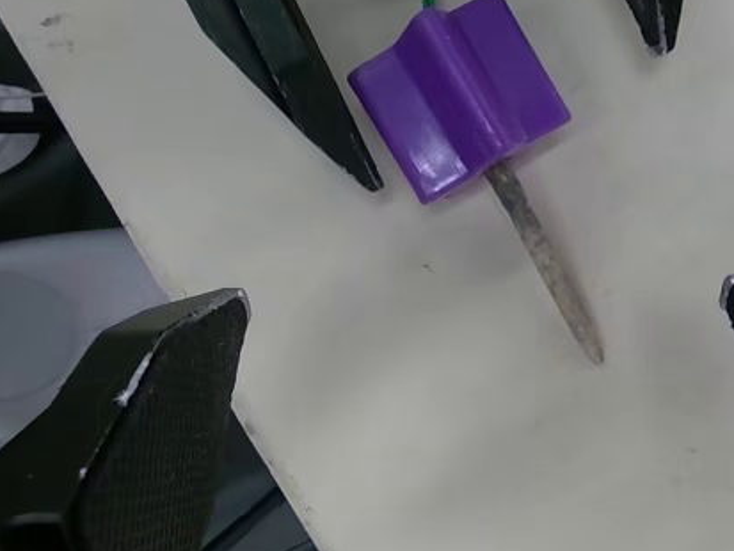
Query: Where along the depth axis is the purple block, counting from the camera?
(A) 12.6 centimeters
(B) 24.9 centimeters
Result: A
Query: Can you estimate how wide the purple block actually is?
(A) 1.6 centimeters
(B) 3.3 centimeters
Result: B
